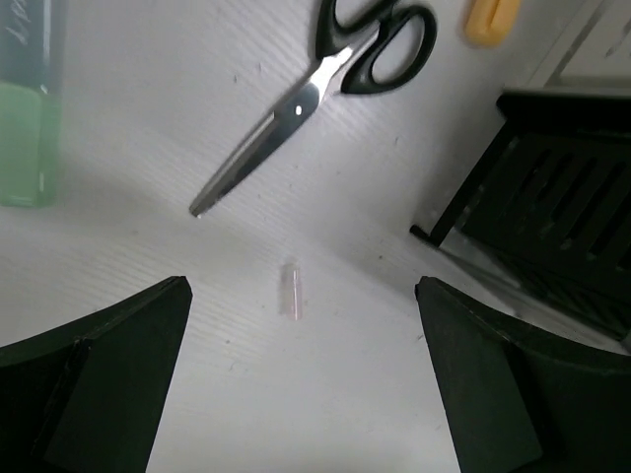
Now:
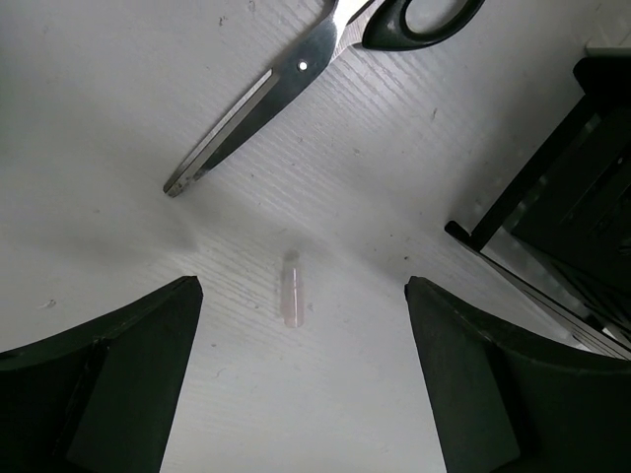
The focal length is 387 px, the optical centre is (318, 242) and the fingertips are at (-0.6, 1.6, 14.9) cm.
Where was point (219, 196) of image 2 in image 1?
[232, 215]
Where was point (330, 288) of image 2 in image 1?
[322, 286]
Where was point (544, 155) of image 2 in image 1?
[481, 168]
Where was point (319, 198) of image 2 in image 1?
[311, 212]
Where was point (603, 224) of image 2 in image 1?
[526, 218]
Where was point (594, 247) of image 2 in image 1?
[521, 237]
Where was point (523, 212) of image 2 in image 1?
[468, 214]
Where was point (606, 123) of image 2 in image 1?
[523, 143]
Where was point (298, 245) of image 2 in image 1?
[295, 251]
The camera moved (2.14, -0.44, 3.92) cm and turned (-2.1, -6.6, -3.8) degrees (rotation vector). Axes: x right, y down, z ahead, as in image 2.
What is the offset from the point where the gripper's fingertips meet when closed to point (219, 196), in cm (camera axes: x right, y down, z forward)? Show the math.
Same point in image 1: (232, 215)
Lens distortion: small
With the camera's turn undone = (232, 215) rotated by (2.1, 6.6, 3.8) degrees = (280, 197)
Parallax in x = 280 - 219 = 61 px
Pixels from centre = 280 - 318 = -38 px
Depth = (focal length · move right - pixels from centre · move ahead) / parallax = (387 · 2.14 - (-38) · 3.92) / 61 = (828.18 - (-148.96)) / 61 = 977.14 / 61 = 16.0 cm
Right of the camera = (x - centre x) · depth / focal length = (219 - 318) · 16.0 / 387 = -4.1 cm
Down from the camera = (y - centre y) · depth / focal length = (196 - 242) · 16.0 / 387 = -1.9 cm
Offset = (right, down, depth) - fingertips = (-4.1, -1.9, 16.0) - (-0.6, 1.6, 14.9) = (-3.5, -3.5, 1.1) cm
Is that point where the fingertips would close? no
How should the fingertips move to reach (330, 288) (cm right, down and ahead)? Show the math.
Same point in image 1: (322, 286)
Lens distortion: small
With the camera's turn undone = (322, 286) rotated by (2.1, 6.6, 3.8) degrees = (364, 274)
Parallax in x = 364 - 330 = 34 px
Pixels from centre = 364 - 318 = 46 px
Depth = (focal length · move right - pixels from centre · move ahead) / parallax = (387 · 2.14 - 46 · 3.92) / 34 = (828.18 - 180.32) / 34 = 647.86 / 34 = 19.1 cm
Right of the camera = (x - centre x) · depth / focal length = (330 - 318) · 19.1 / 387 = 0.6 cm
Down from the camera = (y - centre y) · depth / focal length = (288 - 242) · 19.1 / 387 = 2.3 cm
Offset = (right, down, depth) - fingertips = (0.6, 2.3, 19.1) - (-0.6, 1.6, 14.9) = (1.2, 0.7, 4.2) cm
Is that point where the fingertips would close? no
